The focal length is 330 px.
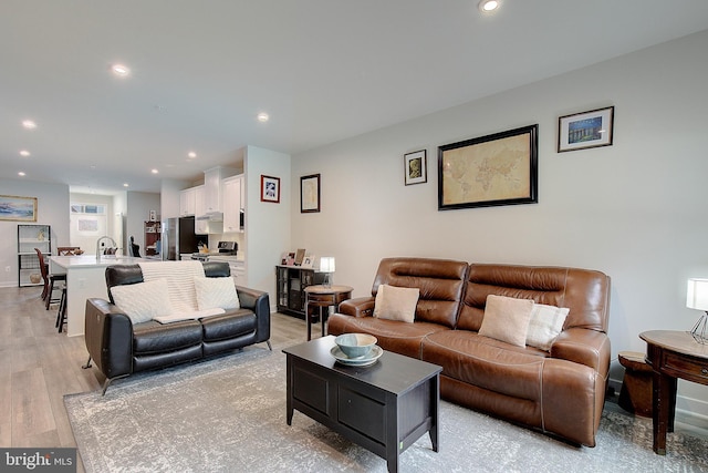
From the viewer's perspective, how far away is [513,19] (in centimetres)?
211

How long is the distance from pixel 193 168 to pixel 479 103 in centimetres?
555

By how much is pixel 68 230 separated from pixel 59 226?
21 cm

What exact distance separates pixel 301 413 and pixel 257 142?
12.6 ft

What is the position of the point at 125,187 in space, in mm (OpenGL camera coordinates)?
(-6351, 1353, -9094)

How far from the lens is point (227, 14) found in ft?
6.77

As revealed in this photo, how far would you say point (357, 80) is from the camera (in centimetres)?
294

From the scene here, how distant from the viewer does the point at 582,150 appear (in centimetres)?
275

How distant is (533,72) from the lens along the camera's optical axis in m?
2.82

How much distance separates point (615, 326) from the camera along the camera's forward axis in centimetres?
260

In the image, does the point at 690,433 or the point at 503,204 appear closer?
the point at 690,433

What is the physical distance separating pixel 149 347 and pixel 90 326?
679 mm

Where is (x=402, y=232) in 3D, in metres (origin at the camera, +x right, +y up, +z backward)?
(0.59, 0.05, -4.04)

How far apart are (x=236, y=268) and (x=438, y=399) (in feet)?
14.2

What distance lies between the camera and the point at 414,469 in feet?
5.72

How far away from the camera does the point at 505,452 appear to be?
1.88 meters

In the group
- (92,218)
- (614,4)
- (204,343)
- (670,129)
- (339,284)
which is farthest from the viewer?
(92,218)

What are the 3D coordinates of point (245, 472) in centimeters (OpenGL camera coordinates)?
(-57, -123, -171)

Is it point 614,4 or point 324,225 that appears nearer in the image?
point 614,4

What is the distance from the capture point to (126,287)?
9.96 ft

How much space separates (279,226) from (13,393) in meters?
3.52

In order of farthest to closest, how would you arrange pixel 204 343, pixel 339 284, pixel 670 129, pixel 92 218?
pixel 92 218 → pixel 339 284 → pixel 204 343 → pixel 670 129

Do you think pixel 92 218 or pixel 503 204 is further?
pixel 92 218
